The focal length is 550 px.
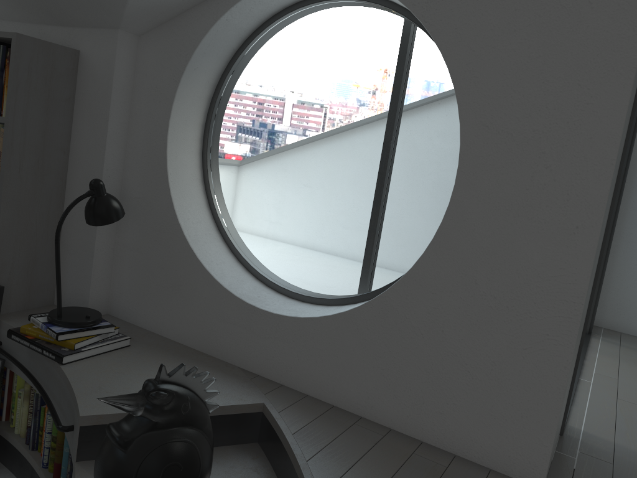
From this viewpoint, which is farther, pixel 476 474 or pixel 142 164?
pixel 142 164

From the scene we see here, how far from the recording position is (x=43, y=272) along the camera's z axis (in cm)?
292

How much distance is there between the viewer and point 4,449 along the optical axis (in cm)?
267

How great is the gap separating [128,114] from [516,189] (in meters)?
1.96

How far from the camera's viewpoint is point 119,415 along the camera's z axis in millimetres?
1990

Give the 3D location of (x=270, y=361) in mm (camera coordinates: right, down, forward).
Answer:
(-214, 623, 2476)

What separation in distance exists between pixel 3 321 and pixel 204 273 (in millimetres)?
999

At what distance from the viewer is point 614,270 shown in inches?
176

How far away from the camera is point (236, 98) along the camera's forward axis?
32.2 meters

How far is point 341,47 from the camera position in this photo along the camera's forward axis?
107ft

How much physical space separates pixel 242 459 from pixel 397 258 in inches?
1477

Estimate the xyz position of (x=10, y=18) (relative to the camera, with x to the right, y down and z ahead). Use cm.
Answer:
(-166, -110, 298)

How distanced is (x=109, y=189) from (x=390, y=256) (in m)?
37.0

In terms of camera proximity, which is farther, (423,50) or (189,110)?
(423,50)

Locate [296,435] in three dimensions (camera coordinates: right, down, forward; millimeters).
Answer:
(-81, 784, 2026)

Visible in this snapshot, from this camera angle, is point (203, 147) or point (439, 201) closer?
point (203, 147)

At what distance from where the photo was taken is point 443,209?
3866 cm

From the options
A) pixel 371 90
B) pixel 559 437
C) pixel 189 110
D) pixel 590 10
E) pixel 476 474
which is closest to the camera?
pixel 590 10

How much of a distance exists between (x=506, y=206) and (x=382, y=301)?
1.98 feet

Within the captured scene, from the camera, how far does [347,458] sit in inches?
76.0

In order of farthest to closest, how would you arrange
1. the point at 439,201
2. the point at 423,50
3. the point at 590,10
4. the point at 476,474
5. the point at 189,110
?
the point at 423,50 > the point at 439,201 > the point at 189,110 > the point at 476,474 > the point at 590,10

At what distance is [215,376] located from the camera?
243cm

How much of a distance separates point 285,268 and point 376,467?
19833mm
